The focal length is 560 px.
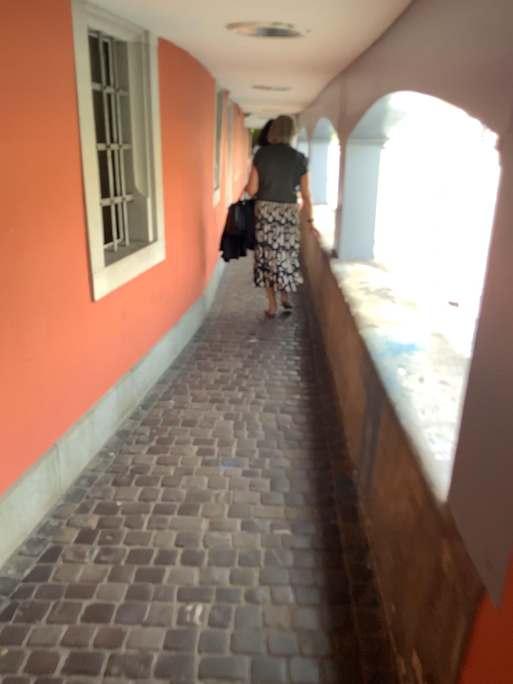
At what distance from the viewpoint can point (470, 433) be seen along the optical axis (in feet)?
4.08

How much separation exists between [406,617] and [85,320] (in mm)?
1738

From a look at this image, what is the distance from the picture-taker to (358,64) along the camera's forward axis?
3273 millimetres

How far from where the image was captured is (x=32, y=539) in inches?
84.4

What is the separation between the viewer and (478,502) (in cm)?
117

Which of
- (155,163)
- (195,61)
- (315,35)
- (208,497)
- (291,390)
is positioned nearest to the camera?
(208,497)

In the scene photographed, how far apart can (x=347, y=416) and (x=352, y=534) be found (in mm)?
796

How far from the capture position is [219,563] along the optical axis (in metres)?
2.06

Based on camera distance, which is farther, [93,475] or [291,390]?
[291,390]

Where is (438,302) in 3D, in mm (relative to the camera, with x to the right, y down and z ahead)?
(1019, -182, 3143)

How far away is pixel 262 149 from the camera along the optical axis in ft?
14.6

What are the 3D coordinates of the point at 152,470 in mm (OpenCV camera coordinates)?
(-477, 628, 2607)

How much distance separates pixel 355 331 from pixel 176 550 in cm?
147

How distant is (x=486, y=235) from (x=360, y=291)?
2229mm

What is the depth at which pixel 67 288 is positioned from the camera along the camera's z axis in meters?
2.33

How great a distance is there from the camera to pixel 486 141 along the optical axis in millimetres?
2371

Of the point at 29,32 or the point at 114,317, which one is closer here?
the point at 29,32

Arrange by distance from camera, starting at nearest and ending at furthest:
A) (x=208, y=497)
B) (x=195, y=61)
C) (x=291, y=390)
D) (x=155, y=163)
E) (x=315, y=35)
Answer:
1. (x=208, y=497)
2. (x=315, y=35)
3. (x=155, y=163)
4. (x=291, y=390)
5. (x=195, y=61)

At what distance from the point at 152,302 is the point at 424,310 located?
1586 millimetres

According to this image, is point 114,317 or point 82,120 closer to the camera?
point 82,120

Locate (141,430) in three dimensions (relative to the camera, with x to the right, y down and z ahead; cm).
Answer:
(-59, 50, 294)

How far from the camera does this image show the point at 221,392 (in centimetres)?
341

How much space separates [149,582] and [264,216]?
10.6 ft
